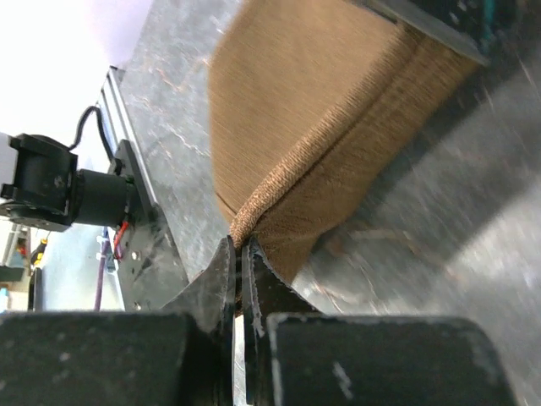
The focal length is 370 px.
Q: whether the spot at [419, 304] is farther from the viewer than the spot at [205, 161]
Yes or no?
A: no
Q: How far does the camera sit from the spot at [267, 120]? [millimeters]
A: Approximately 254 millimeters.
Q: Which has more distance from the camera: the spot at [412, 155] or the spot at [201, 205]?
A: The spot at [201, 205] is farther.
